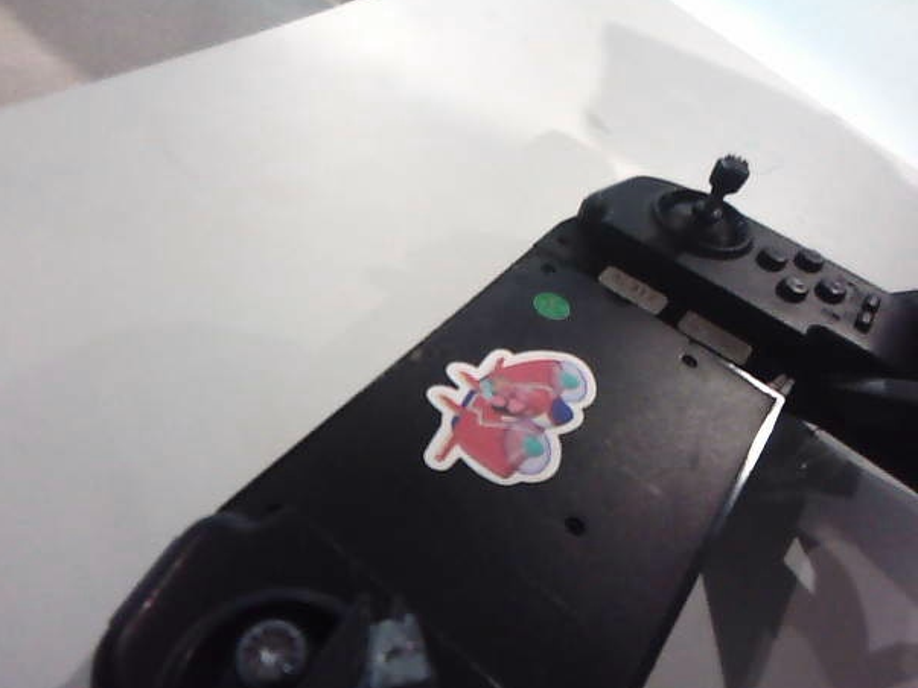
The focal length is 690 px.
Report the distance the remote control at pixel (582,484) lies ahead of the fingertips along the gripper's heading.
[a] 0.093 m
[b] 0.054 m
b
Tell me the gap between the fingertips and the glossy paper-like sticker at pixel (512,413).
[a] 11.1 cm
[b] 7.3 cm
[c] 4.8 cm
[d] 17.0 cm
b
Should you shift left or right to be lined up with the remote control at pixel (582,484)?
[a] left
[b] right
b
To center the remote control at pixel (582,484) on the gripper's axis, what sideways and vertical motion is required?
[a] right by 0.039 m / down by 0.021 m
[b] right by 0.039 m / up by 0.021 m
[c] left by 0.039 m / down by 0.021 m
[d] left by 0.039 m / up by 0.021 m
a
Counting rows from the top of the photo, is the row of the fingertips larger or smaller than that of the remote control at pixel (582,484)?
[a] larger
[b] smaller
a
